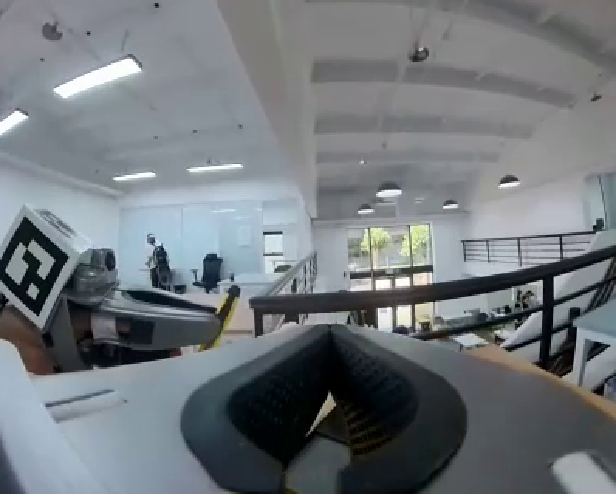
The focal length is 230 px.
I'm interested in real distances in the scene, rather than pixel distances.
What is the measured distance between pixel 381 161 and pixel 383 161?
4.3 centimetres

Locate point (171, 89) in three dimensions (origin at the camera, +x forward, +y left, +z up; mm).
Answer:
(3022, 2314, 2449)

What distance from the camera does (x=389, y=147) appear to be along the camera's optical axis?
5.295 metres

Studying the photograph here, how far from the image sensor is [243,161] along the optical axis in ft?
18.555

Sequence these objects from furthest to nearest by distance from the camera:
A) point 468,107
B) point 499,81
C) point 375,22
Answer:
point 468,107 → point 499,81 → point 375,22

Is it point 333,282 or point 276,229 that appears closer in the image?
point 276,229

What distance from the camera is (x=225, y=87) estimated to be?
3154mm

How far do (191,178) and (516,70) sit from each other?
294.91 inches

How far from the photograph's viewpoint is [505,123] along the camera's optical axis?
3.880 m

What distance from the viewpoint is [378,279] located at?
6.809 metres

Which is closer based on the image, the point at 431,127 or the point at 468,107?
the point at 468,107

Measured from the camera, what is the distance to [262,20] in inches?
27.76

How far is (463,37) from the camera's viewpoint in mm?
1927

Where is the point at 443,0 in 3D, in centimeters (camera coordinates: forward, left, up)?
(136.8, -138.3, 252.4)

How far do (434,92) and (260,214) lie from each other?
184.07 inches

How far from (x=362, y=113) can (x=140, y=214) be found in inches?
247.88

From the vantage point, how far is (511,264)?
5.346m

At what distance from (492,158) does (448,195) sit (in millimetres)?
1853

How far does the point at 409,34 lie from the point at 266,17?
103.17 inches

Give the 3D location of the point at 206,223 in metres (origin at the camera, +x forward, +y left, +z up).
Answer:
(5.786, 2.587, 0.535)

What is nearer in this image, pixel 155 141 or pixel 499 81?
pixel 499 81

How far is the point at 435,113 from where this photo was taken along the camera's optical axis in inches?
152.49

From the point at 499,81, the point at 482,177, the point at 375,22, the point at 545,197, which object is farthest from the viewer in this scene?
the point at 482,177
